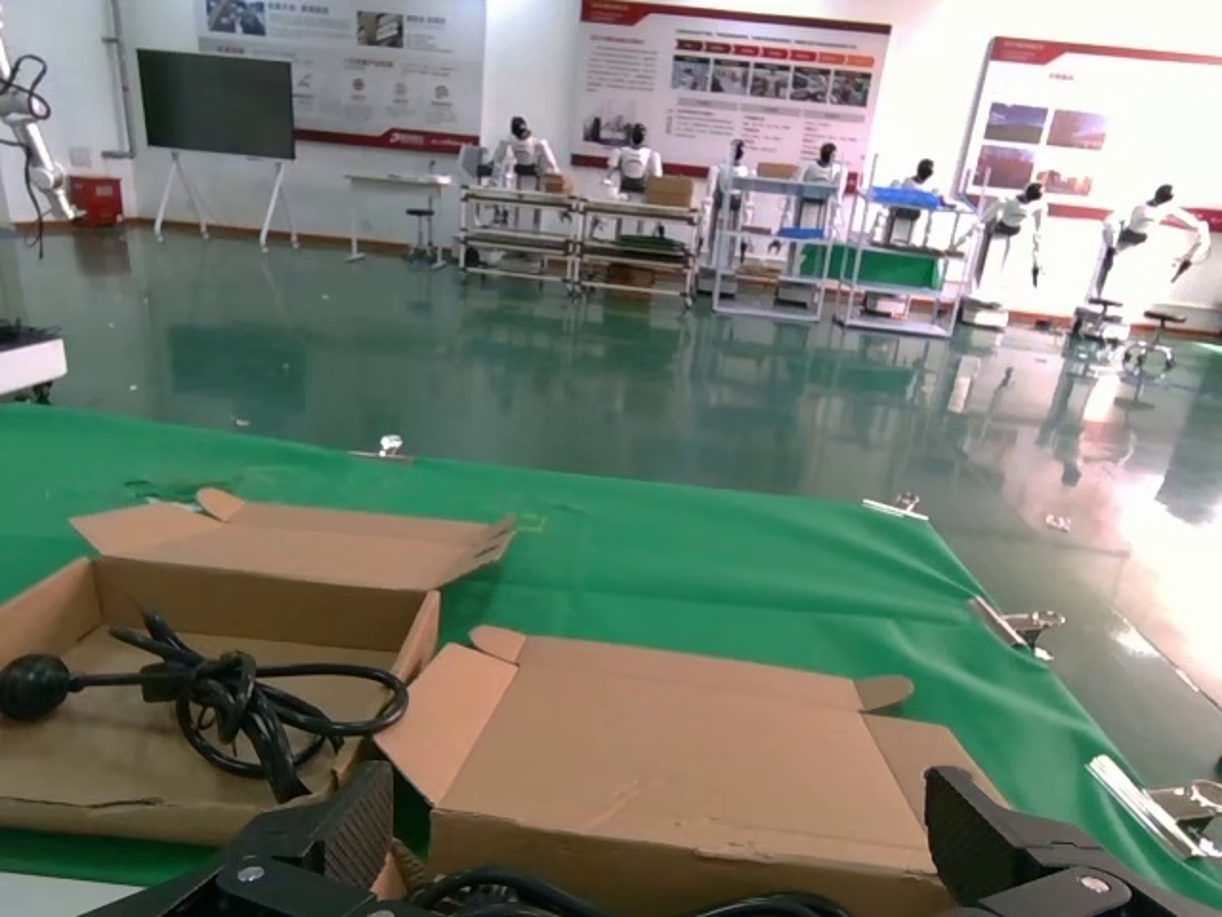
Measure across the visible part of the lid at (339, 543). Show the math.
Real span ≈ 30.8 cm
Edges: (85, 517), (495, 559)
Apparent span = √((495 − 85)² + (559 − 517)²) = 412 px
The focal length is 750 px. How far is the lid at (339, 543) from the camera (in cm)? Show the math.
Depth = focal length × real span / apparent span = 750 × 30.8 / 412 = 56.1 cm
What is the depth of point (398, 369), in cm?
381.5
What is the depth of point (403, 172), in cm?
602.2
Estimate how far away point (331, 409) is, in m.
3.257
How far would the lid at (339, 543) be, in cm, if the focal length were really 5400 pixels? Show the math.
Depth = focal length × real span / apparent span = 5400 × 30.8 / 412 = 403.7 cm
